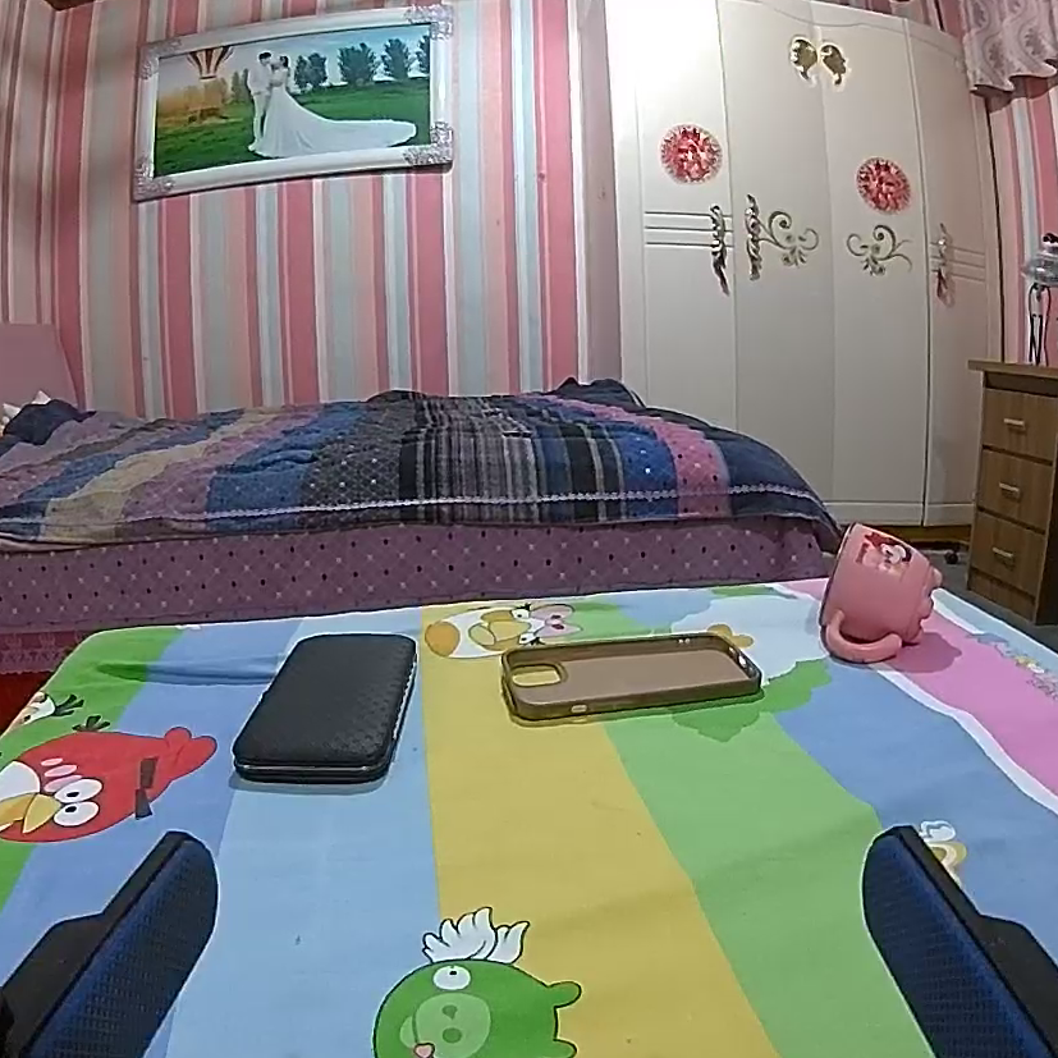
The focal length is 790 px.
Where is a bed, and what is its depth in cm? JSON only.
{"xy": [303, 497], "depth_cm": 121.7}
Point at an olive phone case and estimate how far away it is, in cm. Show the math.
Pixel: (632, 676)
Edges: (503, 687), (748, 658)
Apparent span = √((748 - 503)² + (687 - 658)²) = 247 px
Physical span ≈ 15.7 cm
Distance = focal length · physical span / apparent span = 790 · 15.7 / 247 = 50.2 cm
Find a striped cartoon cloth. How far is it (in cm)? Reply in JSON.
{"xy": [536, 893], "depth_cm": 29.5}
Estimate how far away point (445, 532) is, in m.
1.218
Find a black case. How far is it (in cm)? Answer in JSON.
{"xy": [325, 708], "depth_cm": 41.9}
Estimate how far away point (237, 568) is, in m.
1.205
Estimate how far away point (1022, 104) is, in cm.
214.7
